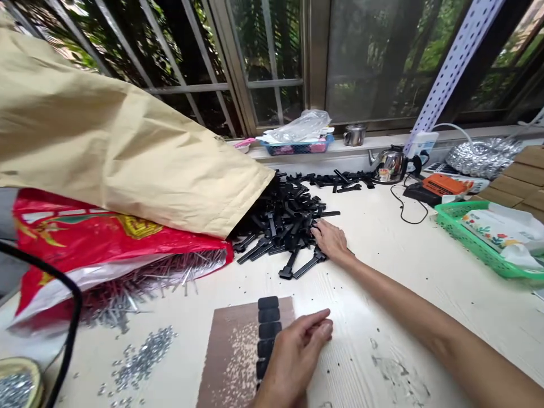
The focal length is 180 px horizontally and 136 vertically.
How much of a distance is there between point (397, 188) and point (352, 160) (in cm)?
25.2

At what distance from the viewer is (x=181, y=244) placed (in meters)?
0.421

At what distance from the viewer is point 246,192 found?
1.614 ft

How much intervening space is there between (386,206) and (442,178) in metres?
0.205

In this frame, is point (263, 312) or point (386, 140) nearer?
point (263, 312)

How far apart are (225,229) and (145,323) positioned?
278 millimetres

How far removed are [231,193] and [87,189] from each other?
0.428m

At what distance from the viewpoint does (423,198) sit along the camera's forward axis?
0.564m

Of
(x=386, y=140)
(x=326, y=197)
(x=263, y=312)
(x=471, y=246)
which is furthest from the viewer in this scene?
(x=386, y=140)

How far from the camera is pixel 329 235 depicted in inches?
16.67

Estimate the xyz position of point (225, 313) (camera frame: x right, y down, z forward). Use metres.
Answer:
(-0.087, 0.278, 0.359)

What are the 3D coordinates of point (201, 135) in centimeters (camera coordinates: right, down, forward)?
(-19.1, -25.4, 53.5)

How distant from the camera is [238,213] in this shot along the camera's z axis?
464 mm

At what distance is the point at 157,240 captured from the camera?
1.568 feet

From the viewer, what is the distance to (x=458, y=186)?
0.485 metres

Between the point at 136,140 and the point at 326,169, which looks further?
the point at 326,169

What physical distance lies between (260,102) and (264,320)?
956 mm

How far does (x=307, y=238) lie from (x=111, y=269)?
408 millimetres

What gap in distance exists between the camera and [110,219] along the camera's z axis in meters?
0.542

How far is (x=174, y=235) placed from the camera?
49.8cm

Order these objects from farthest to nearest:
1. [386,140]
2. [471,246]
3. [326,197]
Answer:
[386,140] > [326,197] > [471,246]

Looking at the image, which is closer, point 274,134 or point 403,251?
point 403,251

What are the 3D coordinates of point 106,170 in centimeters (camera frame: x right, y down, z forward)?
(-38.5, -10.4, 48.4)
